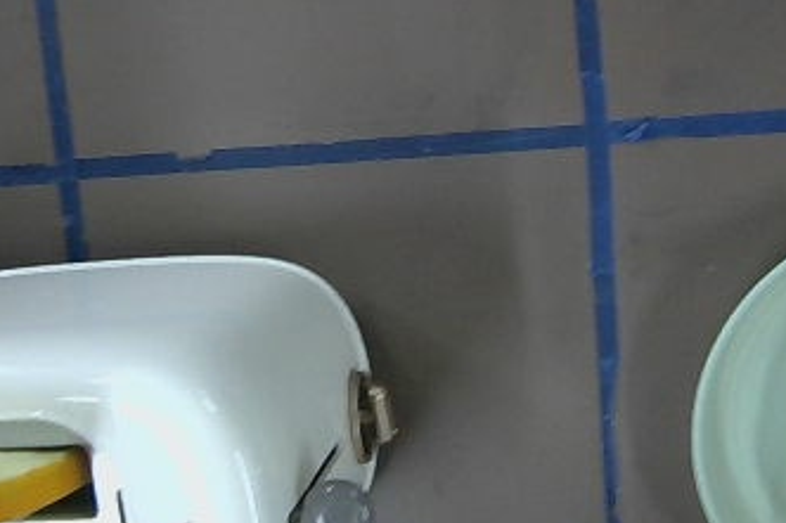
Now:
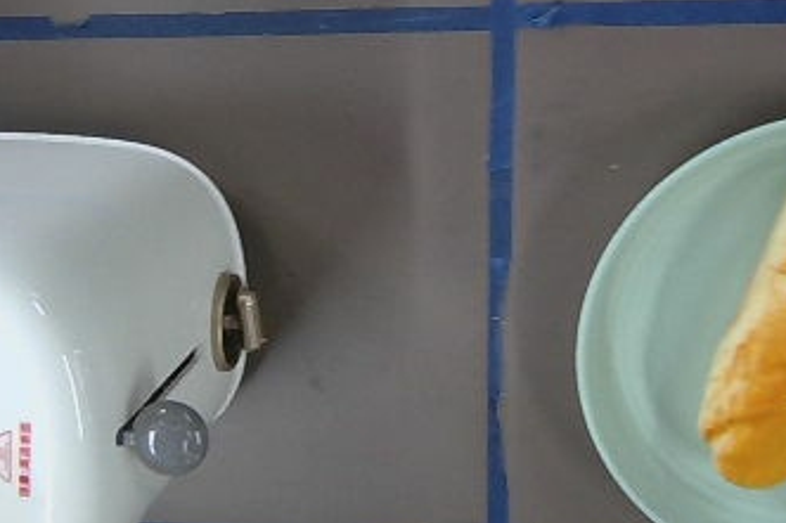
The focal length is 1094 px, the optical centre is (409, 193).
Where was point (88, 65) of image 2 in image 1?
[216, 195]
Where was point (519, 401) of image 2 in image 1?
[634, 498]
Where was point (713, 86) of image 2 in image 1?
out of view
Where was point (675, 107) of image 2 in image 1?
[767, 208]
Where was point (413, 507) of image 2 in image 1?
out of view
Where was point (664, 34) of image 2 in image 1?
[752, 141]
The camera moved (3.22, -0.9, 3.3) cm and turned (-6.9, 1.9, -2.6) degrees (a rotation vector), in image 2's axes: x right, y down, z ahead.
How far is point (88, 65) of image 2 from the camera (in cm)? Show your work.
In image 1: (216, 195)
Lens distortion: small
Without the rotation = (216, 195) rotated by (6.9, -1.9, 2.6) degrees = (180, 53)
Disparity in x = 180 − 88 = 92 px
Pixels from centre = 180 − 409 = -229 px
Depth = (focal length × move right − pixels from centre × move ahead) / disparity = (1094 × 3.22 − (-229) × 3.3) / 92 = (3522.68 − (-755.7)) / 92 = 4278.38 / 92 = 46.5 cm
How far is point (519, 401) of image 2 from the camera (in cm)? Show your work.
In image 1: (634, 498)
Lens distortion: small
Without the rotation = (634, 498) rotated by (6.9, -1.9, 2.6) degrees = (580, 367)
Disparity in x = 580 − 519 = 61 px
Pixels from centre = 580 − 409 = 171 px
Depth = (focal length × move right − pixels from centre × move ahead) / disparity = (1094 × 3.22 − 171 × 3.3) / 61 = (3522.68 − 564.3) / 61 = 2958.38 / 61 = 48.5 cm
